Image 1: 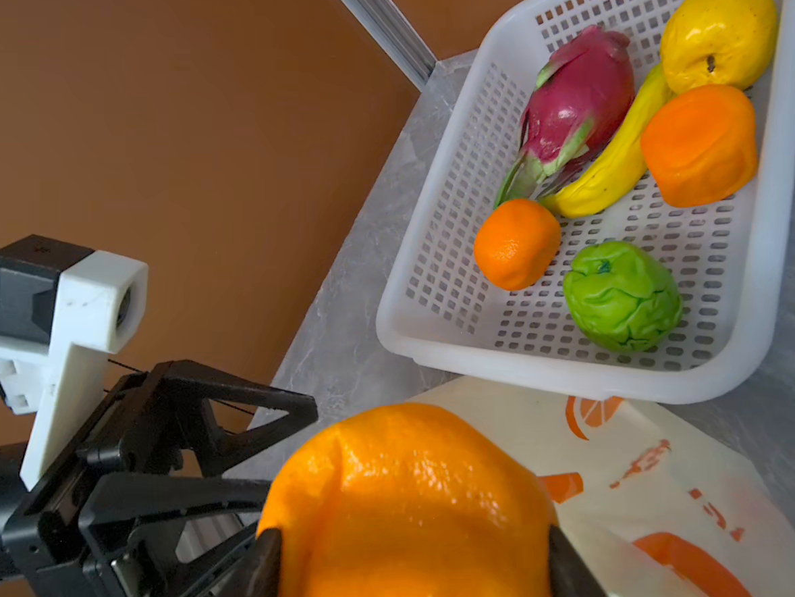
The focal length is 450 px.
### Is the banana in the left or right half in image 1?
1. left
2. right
2. right

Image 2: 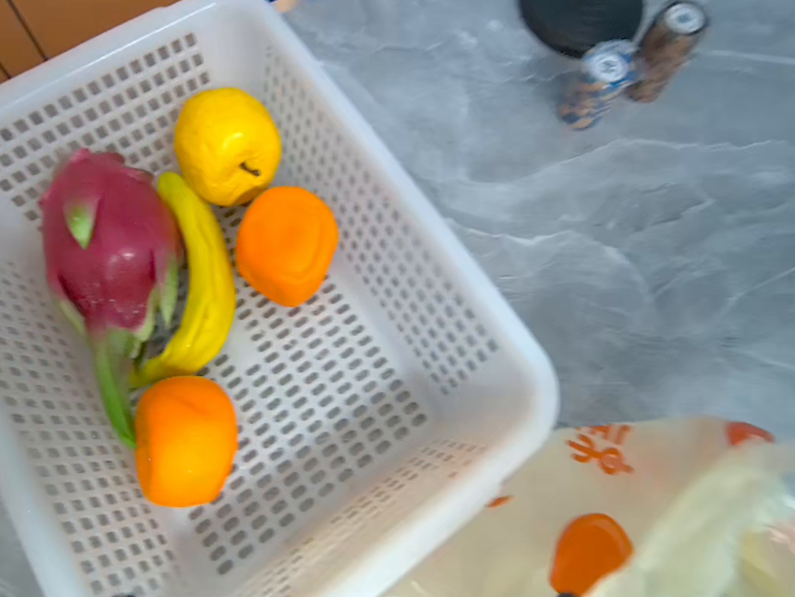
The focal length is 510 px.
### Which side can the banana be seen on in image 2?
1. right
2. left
2. left

